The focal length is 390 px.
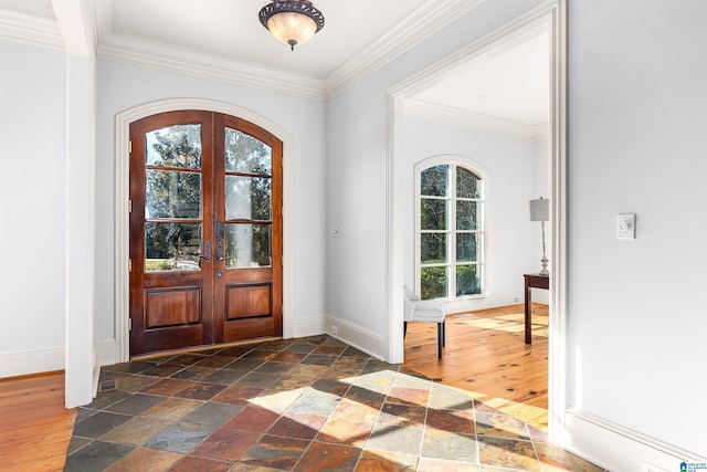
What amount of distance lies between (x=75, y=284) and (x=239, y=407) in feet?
4.89

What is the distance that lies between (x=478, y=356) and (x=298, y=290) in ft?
7.20

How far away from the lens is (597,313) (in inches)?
86.0

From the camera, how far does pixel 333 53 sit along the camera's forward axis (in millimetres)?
4125

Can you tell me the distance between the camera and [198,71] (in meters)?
4.25

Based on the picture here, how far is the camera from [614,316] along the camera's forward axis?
210cm

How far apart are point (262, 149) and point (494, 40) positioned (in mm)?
2824

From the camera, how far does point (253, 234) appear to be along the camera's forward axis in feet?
15.1

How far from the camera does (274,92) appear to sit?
4699mm

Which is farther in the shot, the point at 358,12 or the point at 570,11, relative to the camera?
the point at 358,12

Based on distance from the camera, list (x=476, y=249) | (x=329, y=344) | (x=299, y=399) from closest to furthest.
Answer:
(x=299, y=399)
(x=329, y=344)
(x=476, y=249)

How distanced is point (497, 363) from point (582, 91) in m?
2.67

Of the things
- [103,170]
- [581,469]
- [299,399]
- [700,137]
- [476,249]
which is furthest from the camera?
[476,249]

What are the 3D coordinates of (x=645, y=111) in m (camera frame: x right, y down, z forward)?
(1.46, -0.62, 1.96)

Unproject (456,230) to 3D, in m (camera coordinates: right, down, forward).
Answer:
(1.69, -0.09, 6.45)

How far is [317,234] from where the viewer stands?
16.3 ft

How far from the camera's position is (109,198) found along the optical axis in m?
3.84

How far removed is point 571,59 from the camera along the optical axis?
90.0 inches

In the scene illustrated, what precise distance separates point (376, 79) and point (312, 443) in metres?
3.40

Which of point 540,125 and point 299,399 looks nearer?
point 299,399

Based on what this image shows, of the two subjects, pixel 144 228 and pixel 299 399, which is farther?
pixel 144 228

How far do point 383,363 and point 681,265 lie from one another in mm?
2608

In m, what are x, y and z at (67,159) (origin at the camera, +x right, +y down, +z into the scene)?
(-2.07, -0.55, 2.85)
